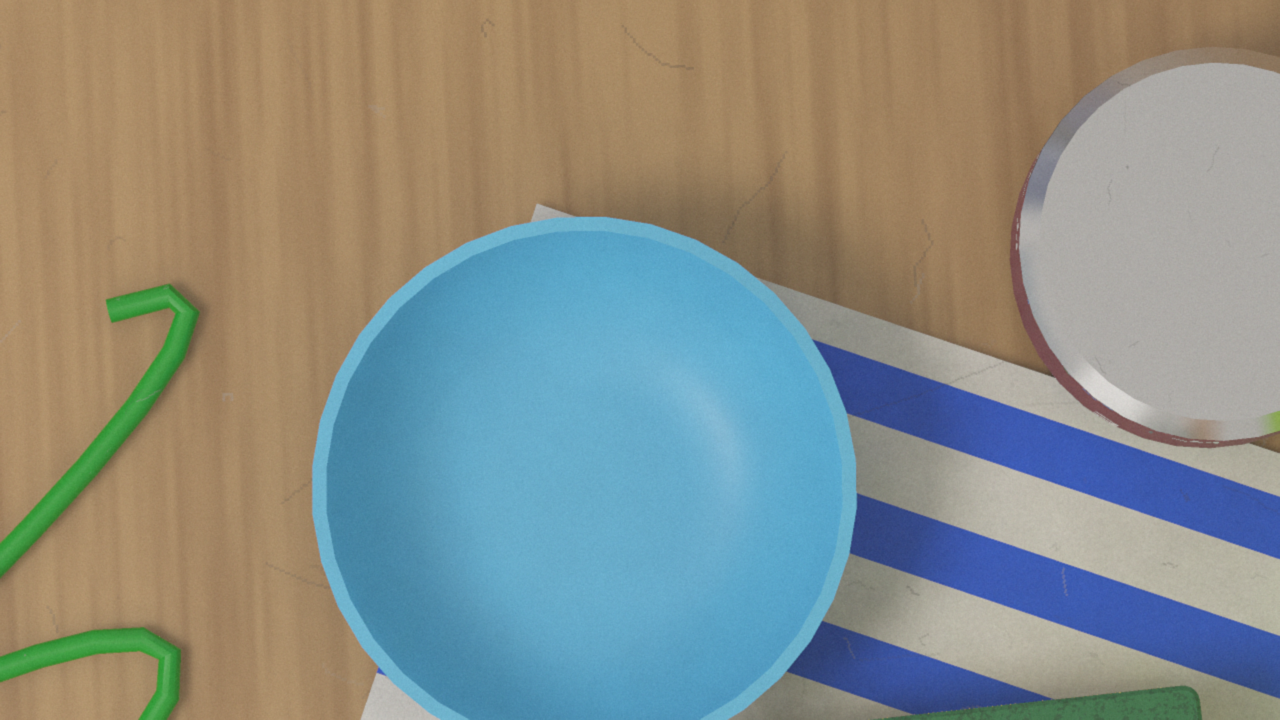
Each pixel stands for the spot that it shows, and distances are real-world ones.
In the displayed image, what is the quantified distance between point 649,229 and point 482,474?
0.070m

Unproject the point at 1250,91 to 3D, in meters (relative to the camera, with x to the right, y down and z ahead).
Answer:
(0.131, -0.058, 1.064)

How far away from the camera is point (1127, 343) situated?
1.060 meters

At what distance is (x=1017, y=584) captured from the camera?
1091 millimetres

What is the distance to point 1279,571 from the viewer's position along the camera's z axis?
109.1 cm

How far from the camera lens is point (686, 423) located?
109.0 cm

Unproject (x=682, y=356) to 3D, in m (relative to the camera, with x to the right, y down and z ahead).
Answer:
(0.009, -0.001, 1.088)

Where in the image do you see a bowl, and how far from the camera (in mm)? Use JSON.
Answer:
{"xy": [584, 480], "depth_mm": 1089}

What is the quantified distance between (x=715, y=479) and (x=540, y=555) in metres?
0.042

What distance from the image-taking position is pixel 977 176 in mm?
1100

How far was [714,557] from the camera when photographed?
108.8 cm

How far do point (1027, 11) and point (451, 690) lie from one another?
19.9 cm

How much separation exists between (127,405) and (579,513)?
4.03 inches

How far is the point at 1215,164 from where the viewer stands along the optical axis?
3.487ft

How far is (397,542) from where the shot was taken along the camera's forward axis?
3.544ft
